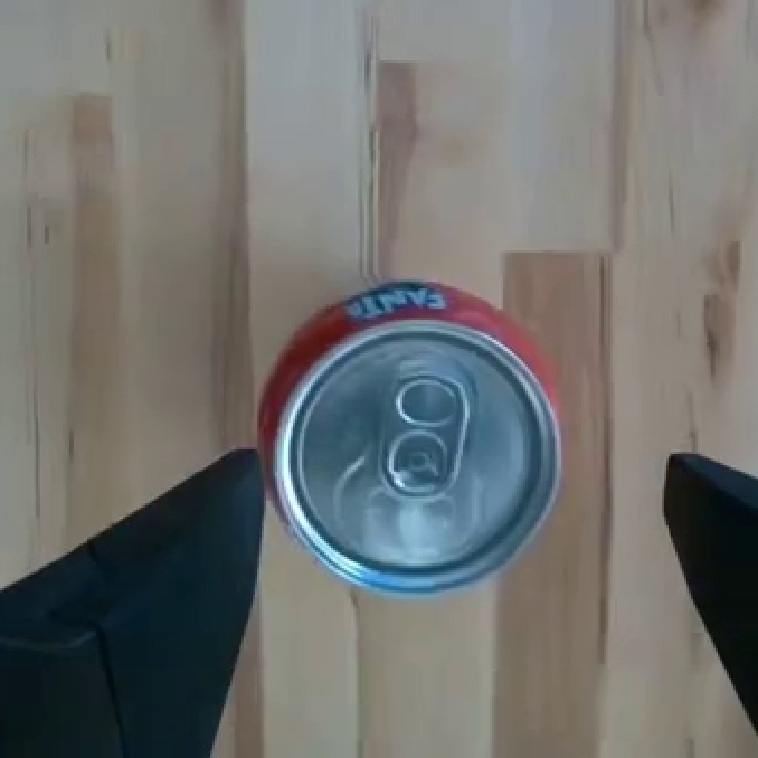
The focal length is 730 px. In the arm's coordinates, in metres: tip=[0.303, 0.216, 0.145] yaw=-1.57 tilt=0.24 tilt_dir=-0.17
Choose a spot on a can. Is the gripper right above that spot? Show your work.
Can: pixel (408, 419)
Where the gripper would land: (462, 435)
Offset right in the picture ≈ -0.010 m
Offset up in the picture ≈ 0.003 m
Picture right, in the arm's axes = (cos(yaw), sin(yaw)) = (cos(-1.57), sin(-1.57)) = (0.001, -1.000)
Picture up, in the arm's axes = (-sin(yaw), cos(yaw)) = (1.000, 0.001)
Move = offset right × picture right + offset up × picture up = -0.010 × (0.001, -1.000) + 0.003 × (1.000, 0.001) = (0.003, 0.010) m
New position = tip + move = (0.303, 0.216) + (0.003, 0.010) = (0.306, 0.226) m
Length of the move = √(0.003² + 0.010²) = 0.010 m
Lined up (within 0.02 m)? 0.010 < 0.02, so yes
